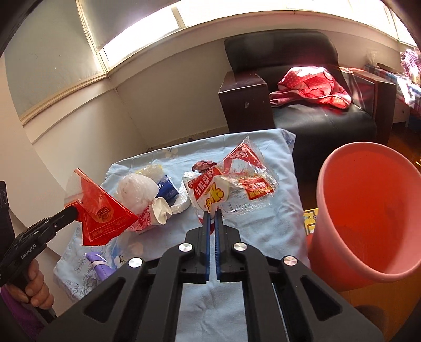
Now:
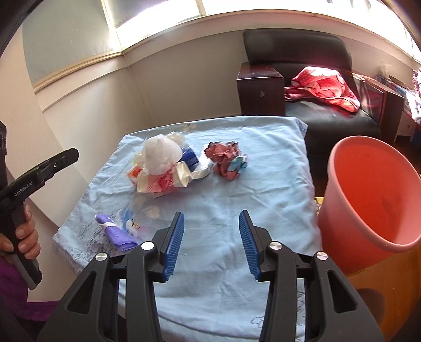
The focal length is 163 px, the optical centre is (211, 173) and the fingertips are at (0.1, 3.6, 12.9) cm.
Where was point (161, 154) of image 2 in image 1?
[133, 196]
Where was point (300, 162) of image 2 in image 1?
[287, 184]
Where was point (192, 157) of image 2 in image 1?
[171, 189]
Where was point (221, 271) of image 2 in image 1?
[200, 311]
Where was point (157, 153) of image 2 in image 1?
[130, 195]
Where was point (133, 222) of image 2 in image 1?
[121, 258]
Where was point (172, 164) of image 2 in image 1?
[149, 201]
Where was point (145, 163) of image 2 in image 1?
[123, 203]
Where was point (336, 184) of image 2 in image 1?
[325, 212]
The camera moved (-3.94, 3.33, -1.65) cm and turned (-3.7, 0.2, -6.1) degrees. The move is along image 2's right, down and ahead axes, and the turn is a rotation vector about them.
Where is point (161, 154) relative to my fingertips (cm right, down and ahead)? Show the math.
In image 1: (133, 196)
Lens distortion: too large to triangulate
Estimated depth: about 22.9 cm
Right of the camera: about -7.3 cm
Down from the camera: about -2.7 cm
From the fingertips = (right, down, depth) - fingertips = (-7.3, -2.7, 22.9) - (0.1, 3.6, 12.9) = (-7.4, -6.3, 10.0) cm
Is that point where the fingertips would close? no
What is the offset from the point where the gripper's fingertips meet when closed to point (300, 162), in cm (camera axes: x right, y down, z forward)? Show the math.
In image 1: (287, 184)
Lens distortion: too large to triangulate
Estimated depth: about 24.2 cm
Right of the camera: about 15.0 cm
Down from the camera: about -1.9 cm
From the fingertips = (right, down, depth) - fingertips = (15.0, -1.9, 24.2) - (0.1, 3.6, 12.9) = (14.9, -5.5, 11.3) cm
Is that point where the fingertips would close? no
